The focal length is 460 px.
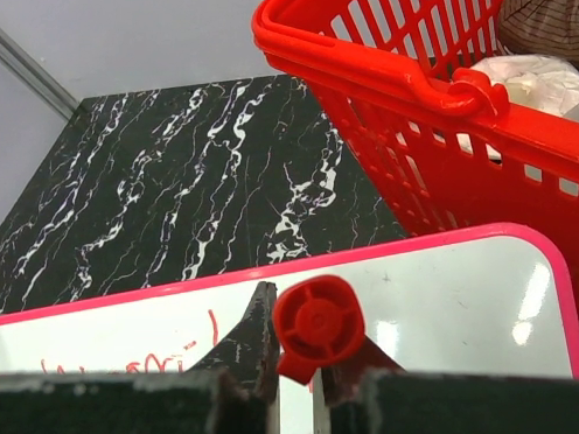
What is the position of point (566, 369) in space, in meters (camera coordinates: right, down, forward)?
(0.117, 0.064, 0.183)

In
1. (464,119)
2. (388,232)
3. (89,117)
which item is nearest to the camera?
(464,119)

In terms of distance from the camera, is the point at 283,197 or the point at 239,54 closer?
the point at 283,197

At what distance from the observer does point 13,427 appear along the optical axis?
36 millimetres

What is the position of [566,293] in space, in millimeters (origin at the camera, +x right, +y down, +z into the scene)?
(116, 32, 184)

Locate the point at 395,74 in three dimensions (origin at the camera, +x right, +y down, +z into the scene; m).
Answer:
(0.043, -0.058, 0.187)

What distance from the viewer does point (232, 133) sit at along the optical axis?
610mm

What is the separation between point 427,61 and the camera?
35.3 cm

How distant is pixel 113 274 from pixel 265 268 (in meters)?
0.380

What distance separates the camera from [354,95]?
22.4 cm

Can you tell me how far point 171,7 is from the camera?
1.982 ft

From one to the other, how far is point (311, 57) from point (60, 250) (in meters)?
0.521

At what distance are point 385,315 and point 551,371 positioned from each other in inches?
2.89

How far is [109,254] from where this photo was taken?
574 millimetres

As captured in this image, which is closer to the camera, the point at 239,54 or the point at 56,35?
the point at 239,54

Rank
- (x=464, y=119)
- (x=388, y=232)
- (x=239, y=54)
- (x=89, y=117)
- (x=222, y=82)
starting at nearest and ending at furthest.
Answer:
(x=464, y=119), (x=388, y=232), (x=239, y=54), (x=222, y=82), (x=89, y=117)

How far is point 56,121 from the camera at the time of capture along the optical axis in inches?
32.55

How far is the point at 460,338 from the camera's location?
199 millimetres

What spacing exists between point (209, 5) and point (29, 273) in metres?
0.422

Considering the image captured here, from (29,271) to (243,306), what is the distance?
0.504 meters

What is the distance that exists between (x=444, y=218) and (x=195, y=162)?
1.255ft

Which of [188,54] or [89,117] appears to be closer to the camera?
[188,54]

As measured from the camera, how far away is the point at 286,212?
19.57 inches
